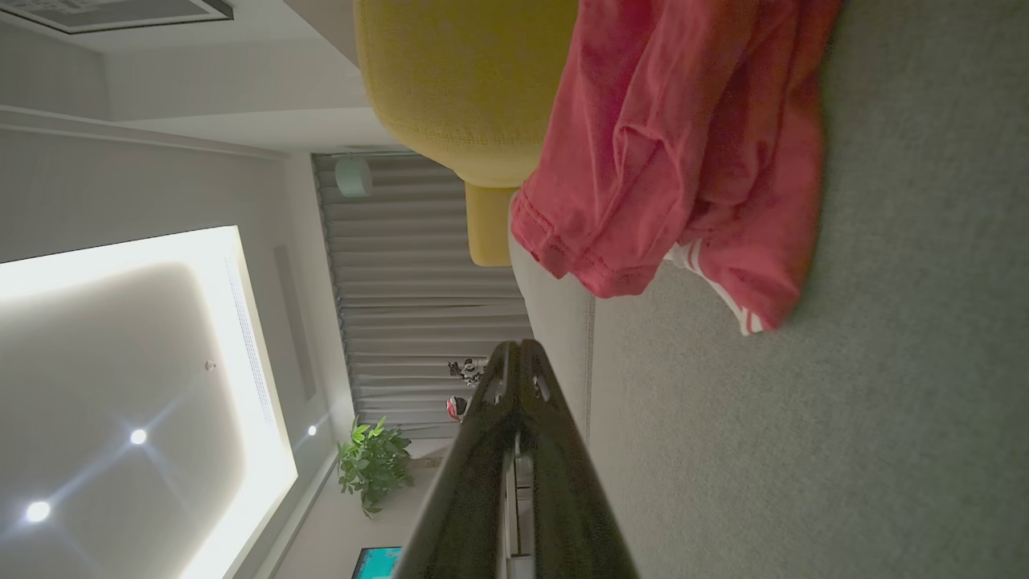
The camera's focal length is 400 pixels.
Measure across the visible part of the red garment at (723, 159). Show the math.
Actual size ~ 12.2 cm
Endpoints: (545, 141), (820, 169)
Size in the image = sqrt((820 - 545)**2 + (169 - 141)**2) = 276 px
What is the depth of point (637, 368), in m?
0.30
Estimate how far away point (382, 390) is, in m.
4.31
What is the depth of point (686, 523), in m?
0.24
